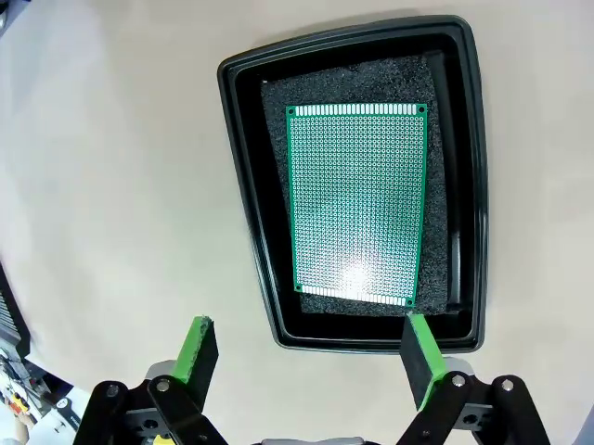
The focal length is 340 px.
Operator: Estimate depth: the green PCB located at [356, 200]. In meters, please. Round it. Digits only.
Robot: 0.19
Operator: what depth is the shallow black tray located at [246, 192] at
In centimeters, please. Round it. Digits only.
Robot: 19
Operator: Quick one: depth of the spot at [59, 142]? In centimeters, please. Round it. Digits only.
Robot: 28
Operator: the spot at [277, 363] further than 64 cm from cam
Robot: No
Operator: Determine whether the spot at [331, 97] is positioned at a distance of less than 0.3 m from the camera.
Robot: Yes
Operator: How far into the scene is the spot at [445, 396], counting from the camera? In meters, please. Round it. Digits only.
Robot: 0.08
